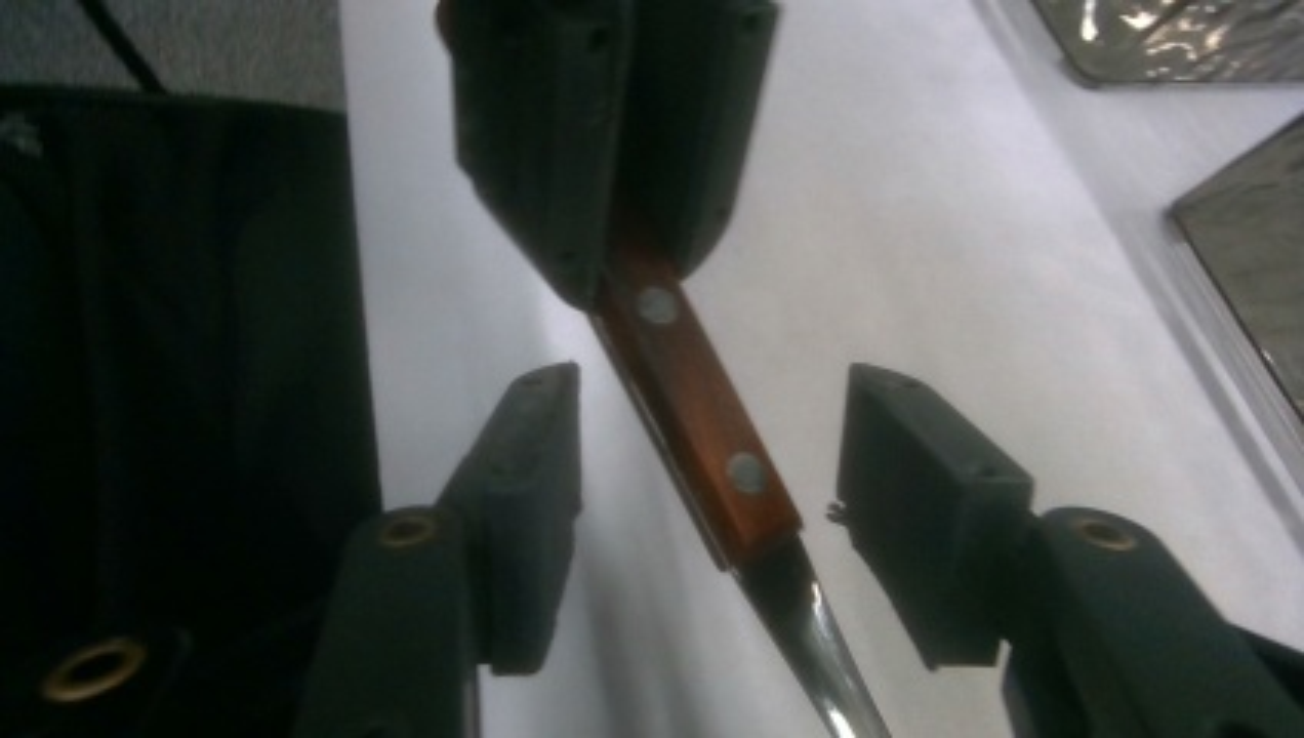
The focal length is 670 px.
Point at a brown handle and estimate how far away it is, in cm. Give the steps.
Location: (644, 321)
Edges: (613, 256), (762, 549)
Span in the image = sqrt((762 - 613)^2 + (549 - 256)^2) = 329 px
Real span: about 4.5 cm
Distance = focal length * real span / span in the image = 670 * 4.5 / 329 = 9.2 cm
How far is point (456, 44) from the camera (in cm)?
8.0
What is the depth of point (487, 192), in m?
0.090
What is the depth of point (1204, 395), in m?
0.190
